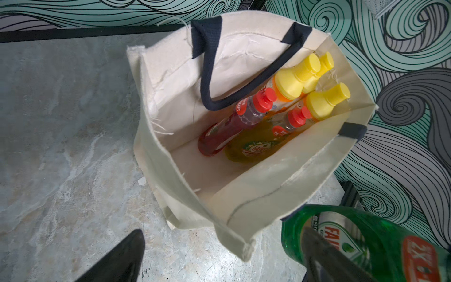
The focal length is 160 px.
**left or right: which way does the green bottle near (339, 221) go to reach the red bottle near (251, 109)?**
Left.

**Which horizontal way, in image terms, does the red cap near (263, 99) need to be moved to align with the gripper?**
Left.

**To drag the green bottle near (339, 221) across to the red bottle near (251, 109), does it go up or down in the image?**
Up.

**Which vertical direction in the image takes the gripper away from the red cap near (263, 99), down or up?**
Down.

